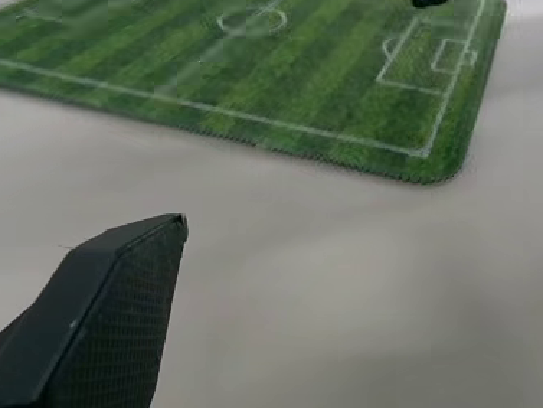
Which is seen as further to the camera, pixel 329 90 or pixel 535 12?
pixel 535 12

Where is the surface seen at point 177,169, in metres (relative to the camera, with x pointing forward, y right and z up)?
(0.187, -0.029, 0.011)

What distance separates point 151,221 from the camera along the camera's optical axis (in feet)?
0.325

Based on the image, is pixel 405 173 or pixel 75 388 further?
pixel 405 173

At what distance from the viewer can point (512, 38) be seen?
0.873 feet

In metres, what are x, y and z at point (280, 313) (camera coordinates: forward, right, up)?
(0.137, 0.002, -0.026)

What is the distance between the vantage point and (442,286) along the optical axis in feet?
0.471

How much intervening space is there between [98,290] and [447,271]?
0.335 ft

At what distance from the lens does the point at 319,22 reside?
0.276 meters

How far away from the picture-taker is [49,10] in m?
0.285

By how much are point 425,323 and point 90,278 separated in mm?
87

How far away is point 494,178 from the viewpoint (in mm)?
180

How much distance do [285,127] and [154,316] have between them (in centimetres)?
12.4

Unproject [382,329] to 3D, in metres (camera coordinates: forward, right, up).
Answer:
(0.133, 0.026, -0.030)

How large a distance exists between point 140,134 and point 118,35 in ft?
0.274

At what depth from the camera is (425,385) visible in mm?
121

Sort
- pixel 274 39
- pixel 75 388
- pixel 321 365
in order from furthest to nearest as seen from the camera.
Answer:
pixel 274 39 > pixel 321 365 > pixel 75 388

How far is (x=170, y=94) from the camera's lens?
221mm

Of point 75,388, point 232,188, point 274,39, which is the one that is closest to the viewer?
point 75,388

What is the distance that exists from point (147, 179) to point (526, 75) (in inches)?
6.49

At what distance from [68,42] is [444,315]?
20.3cm

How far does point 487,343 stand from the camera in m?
0.129

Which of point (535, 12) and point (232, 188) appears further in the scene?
point (535, 12)
